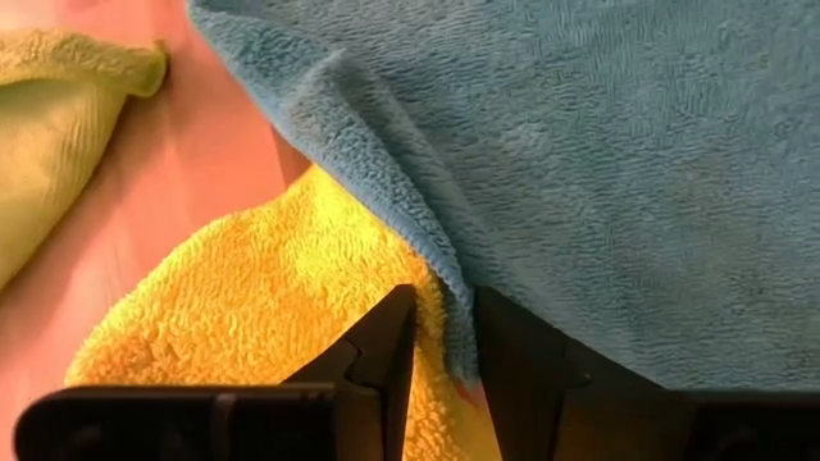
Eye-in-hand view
Prompt: L/R offset to the yellow towel seen at <270, 307> from the tips?
Response: 2.1 in left

Prompt: Vertically, in the tool's frame, how far is it from the tool tip's line to the yellow towel seen at <270, 307>?
Response: 0.3 in down

